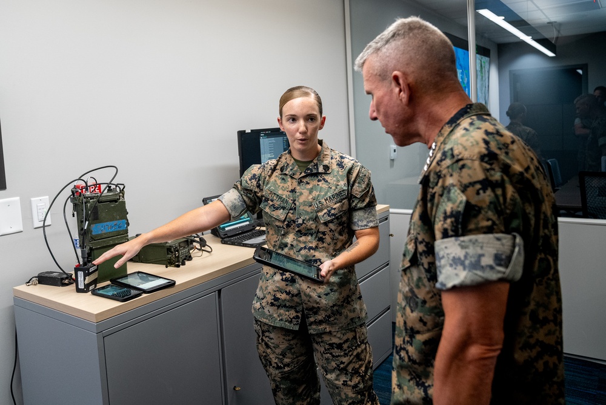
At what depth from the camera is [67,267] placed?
2.04 m

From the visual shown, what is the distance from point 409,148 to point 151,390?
98.3 inches

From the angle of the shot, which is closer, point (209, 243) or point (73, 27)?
point (73, 27)

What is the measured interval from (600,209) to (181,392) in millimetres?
2468

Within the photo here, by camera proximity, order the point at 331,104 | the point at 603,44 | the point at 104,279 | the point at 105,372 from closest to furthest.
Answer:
the point at 105,372, the point at 104,279, the point at 603,44, the point at 331,104

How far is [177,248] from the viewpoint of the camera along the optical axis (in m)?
2.00

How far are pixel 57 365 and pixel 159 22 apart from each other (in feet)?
5.12

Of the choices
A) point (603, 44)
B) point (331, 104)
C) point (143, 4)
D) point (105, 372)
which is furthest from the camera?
point (331, 104)

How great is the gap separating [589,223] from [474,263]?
2452mm

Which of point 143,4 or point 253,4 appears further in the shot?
point 253,4

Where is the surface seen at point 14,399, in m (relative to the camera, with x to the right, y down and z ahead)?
(-1.07, 0.73, 1.88)

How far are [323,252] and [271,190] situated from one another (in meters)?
0.29

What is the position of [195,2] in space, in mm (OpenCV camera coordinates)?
(-543, -1006, 2547)

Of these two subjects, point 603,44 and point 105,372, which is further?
point 603,44

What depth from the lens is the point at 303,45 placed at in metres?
3.33

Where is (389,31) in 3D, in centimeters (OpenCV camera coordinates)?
(18, -35, 103)

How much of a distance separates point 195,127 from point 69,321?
1.25 meters

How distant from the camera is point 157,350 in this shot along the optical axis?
1699mm

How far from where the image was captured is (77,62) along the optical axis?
80.4 inches

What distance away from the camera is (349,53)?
375 centimetres

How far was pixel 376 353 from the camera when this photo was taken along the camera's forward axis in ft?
9.45

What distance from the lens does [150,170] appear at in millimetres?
2348

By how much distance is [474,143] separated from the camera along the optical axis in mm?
867
